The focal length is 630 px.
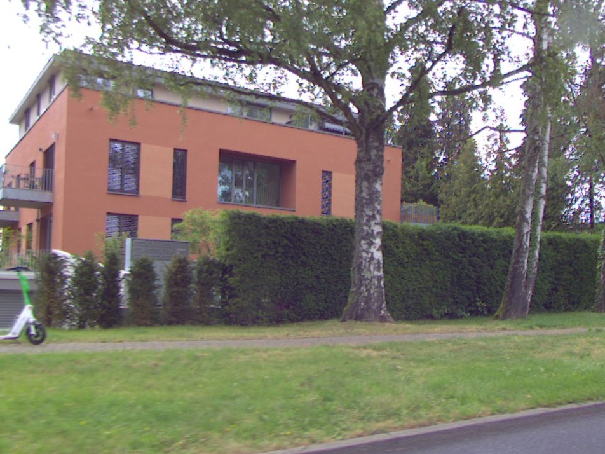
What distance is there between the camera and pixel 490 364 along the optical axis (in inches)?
308

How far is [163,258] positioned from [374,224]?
249 inches

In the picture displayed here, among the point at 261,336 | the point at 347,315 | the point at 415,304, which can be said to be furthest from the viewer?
the point at 415,304

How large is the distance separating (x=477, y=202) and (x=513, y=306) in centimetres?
2332

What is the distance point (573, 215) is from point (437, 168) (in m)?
13.3

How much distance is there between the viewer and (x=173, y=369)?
23.2 feet

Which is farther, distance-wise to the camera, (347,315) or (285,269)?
(285,269)

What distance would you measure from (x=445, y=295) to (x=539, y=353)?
33.2 ft

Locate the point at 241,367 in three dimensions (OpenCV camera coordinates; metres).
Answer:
(-0.72, 1.59, 7.27)

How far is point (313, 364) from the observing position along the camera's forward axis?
748 cm

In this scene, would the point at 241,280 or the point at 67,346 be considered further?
the point at 241,280

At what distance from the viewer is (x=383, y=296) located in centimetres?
1727

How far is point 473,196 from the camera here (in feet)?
135

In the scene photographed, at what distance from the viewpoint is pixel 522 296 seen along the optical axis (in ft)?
55.5

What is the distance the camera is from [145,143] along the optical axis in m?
27.1

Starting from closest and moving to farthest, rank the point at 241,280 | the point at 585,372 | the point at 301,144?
the point at 585,372
the point at 241,280
the point at 301,144

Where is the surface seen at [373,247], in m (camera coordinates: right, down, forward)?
(1.61, 0.44, 14.27)

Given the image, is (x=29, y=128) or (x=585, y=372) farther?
(x=29, y=128)

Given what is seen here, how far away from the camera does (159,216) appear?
27.2 m

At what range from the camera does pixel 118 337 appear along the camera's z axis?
9.87m

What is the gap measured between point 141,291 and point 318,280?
4490 mm

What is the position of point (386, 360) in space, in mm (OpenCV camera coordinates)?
(1050, 1619, 7818)

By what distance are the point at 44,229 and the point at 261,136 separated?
10997 mm
